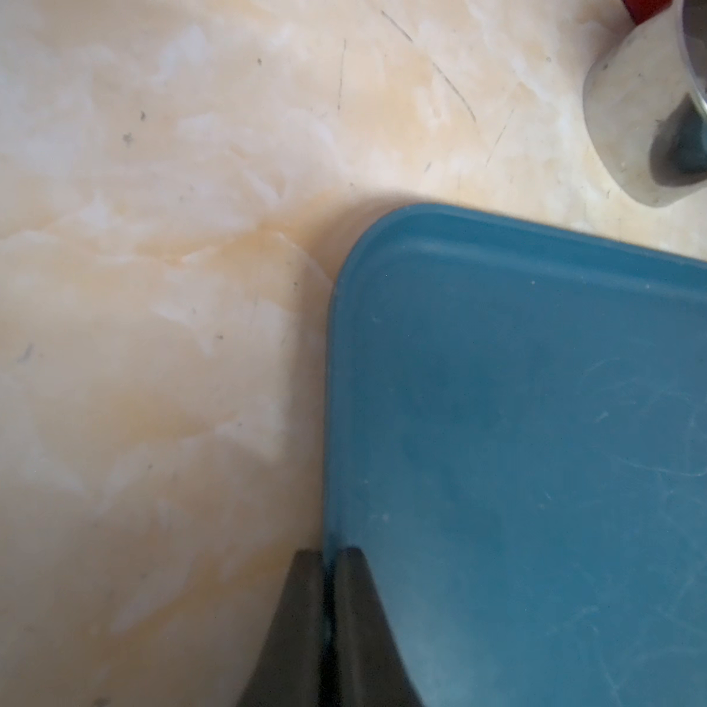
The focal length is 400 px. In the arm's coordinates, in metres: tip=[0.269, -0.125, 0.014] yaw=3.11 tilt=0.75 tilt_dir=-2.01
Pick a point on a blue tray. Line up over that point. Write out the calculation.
Blue tray: at (607, 416)
Where the gripper would land: (325, 573)
Gap right in the picture ~ 0.101 m
Gap up in the picture ~ 0.036 m
Picture right, in the arm's axes = (cos(yaw), sin(yaw)) = (cos(3.11), sin(3.11)) = (-1.000, 0.032)
Picture up, in the arm's axes = (-sin(yaw), cos(yaw)) = (-0.032, -1.000)
Move = gap right * picture right + gap up * picture up = 0.101 * (-1.000, 0.032) + 0.036 * (-0.032, -1.000) = (-0.102, -0.033) m
Goal = tip + move = (0.269, -0.125) + (-0.102, -0.033) = (0.167, -0.158) m
Distance to move = sqrt((-0.102)**2 + (-0.033)**2) = 0.107 m
Lined up to begin with (within 0.02 m)? 0.107 >= 0.02, so no
